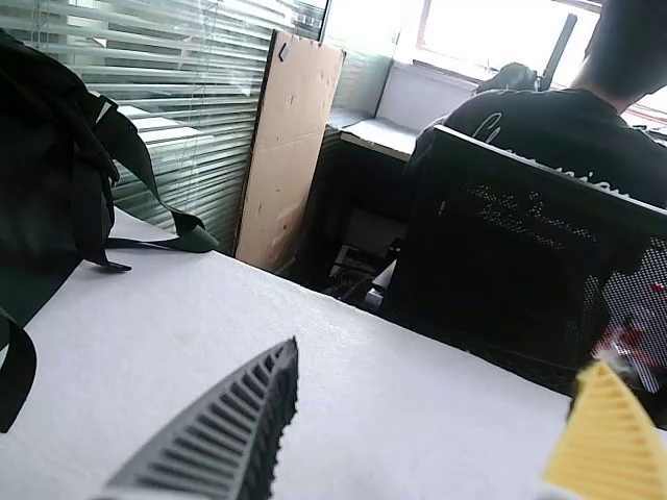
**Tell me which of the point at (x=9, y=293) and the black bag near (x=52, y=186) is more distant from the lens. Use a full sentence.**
Of the point at (x=9, y=293) and the black bag near (x=52, y=186), the more remote from the camera is the black bag near (x=52, y=186).

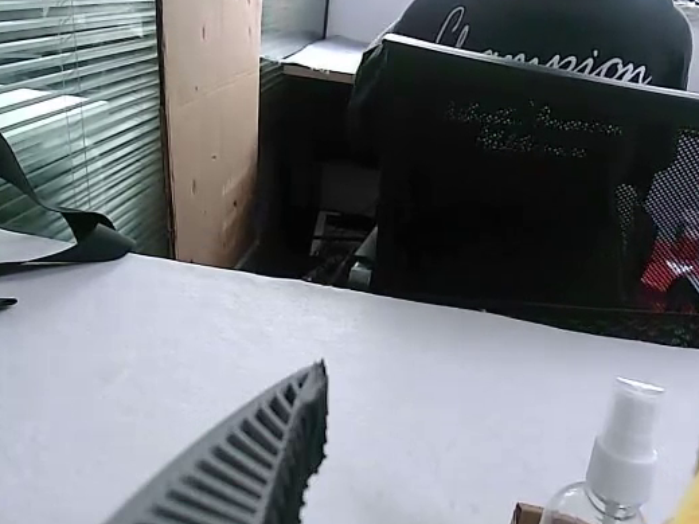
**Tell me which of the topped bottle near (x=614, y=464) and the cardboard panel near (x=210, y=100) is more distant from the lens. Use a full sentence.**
Of the topped bottle near (x=614, y=464) and the cardboard panel near (x=210, y=100), the more remote from the camera is the cardboard panel.

